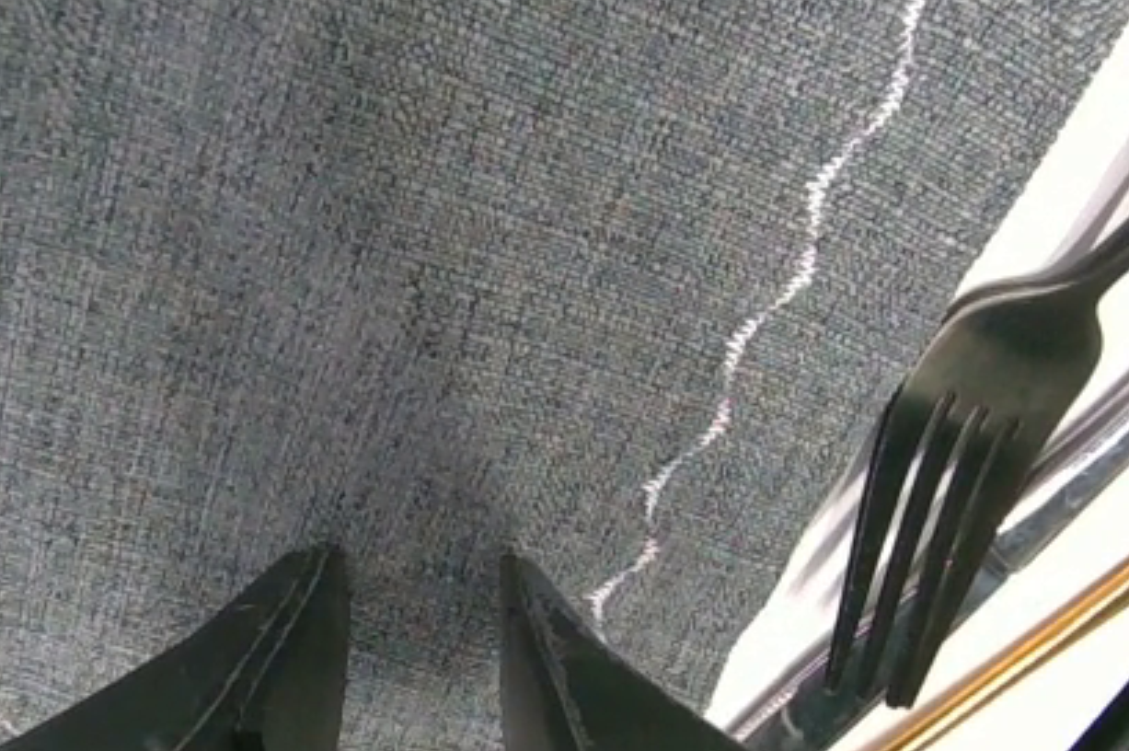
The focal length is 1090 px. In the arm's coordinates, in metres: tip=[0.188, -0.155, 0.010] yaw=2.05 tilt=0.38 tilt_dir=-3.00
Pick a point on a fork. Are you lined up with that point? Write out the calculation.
Fork: pixel (970, 421)
Spot straight below the gripper: (417, 569)
Error right in the picture ≈ 0.076 m
Error up in the picture ≈ 0.019 m
Picture right, in the arm's axes = (cos(yaw), sin(yaw)) = (cos(2.05), sin(2.05)) = (-0.461, 0.887)
Picture up, in the arm's axes = (-sin(yaw), cos(yaw)) = (-0.887, -0.461)
Move = error right × picture right + error up × picture up = 0.076 × (-0.461, 0.887) + 0.019 × (-0.887, -0.461) = (-0.052, 0.059) m
Goal = tip + move = (0.188, -0.155) + (-0.052, 0.059) = (0.136, -0.096) m
Distance to move = √((-0.052)² + 0.059²) = 0.079 m
Lined up (within 0.02 m)? 0.079 ≥ 0.02, so no
